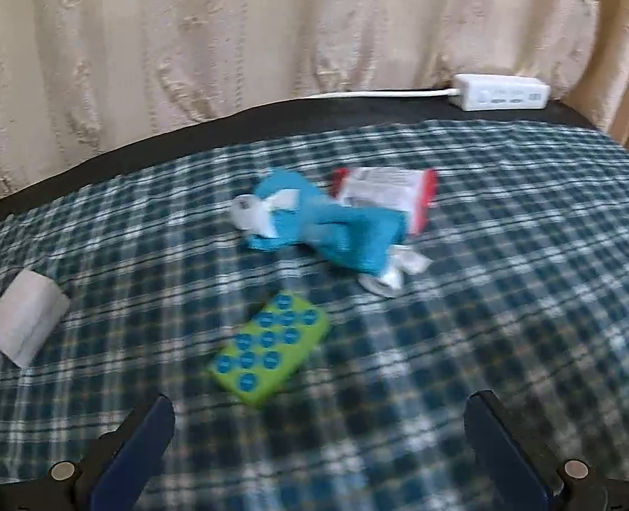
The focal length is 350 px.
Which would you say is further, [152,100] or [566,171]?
[152,100]

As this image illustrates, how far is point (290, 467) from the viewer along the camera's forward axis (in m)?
0.136

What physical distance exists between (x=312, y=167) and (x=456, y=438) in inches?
9.48

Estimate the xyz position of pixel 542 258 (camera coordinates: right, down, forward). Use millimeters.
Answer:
(166, -2, 220)

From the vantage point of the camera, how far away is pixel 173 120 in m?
0.373

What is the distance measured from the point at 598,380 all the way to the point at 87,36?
0.503 m

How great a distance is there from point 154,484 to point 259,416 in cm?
6.3

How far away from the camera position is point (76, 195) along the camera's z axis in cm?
31.2

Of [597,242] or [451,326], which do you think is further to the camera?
[597,242]

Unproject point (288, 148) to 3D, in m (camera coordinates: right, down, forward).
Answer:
(-0.025, -0.104, 0.332)

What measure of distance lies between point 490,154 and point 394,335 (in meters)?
0.246

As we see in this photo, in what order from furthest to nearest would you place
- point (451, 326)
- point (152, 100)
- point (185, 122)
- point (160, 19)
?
point (185, 122)
point (152, 100)
point (160, 19)
point (451, 326)

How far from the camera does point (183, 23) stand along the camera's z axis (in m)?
0.289

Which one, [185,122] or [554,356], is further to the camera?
[185,122]

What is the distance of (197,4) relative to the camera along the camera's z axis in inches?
10.91

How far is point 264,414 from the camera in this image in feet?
0.508

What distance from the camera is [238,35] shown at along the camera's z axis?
0.318m

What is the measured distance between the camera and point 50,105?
0.926 feet

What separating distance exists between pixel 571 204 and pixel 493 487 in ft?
0.876

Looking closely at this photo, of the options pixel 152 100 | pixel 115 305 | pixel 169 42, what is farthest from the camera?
pixel 152 100

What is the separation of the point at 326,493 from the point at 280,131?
0.331 metres

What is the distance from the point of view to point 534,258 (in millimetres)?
220

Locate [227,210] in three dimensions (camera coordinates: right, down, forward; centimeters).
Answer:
(-6.6, -3.5, 26.4)
